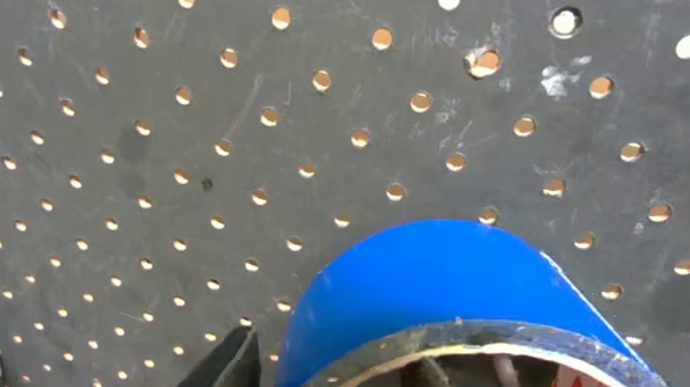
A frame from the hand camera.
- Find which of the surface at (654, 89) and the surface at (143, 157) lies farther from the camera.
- The surface at (143, 157)
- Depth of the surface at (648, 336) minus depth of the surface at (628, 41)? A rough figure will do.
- ~3 cm
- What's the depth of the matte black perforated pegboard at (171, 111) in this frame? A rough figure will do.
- ~13 cm
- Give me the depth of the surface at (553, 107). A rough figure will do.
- ~11 cm
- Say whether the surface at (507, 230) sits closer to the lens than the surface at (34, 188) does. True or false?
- True
